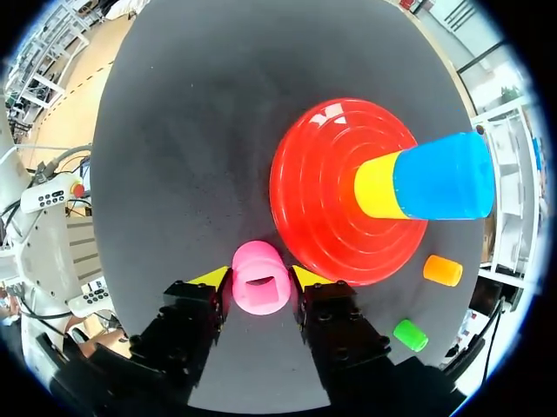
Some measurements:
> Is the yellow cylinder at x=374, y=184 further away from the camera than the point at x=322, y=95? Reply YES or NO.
NO
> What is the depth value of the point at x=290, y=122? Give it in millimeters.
150 mm
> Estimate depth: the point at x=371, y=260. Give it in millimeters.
132 mm
